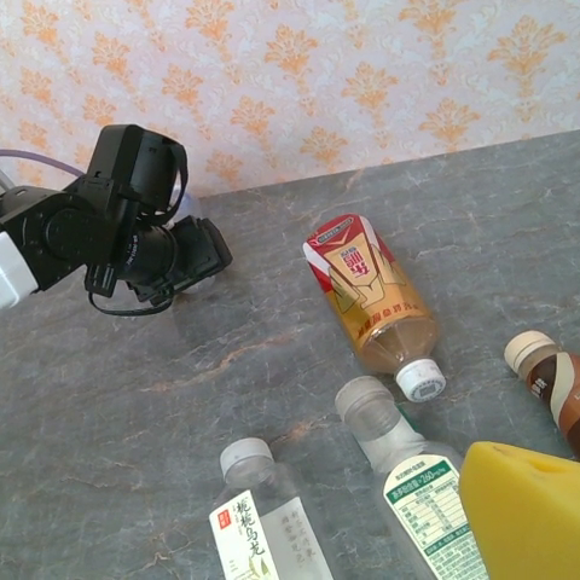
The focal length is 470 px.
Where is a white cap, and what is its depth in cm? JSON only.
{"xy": [419, 380], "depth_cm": 33.0}
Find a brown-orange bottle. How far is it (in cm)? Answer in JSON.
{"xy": [556, 375], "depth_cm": 30.0}
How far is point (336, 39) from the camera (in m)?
0.479
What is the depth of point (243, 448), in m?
0.357
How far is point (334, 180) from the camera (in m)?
0.587
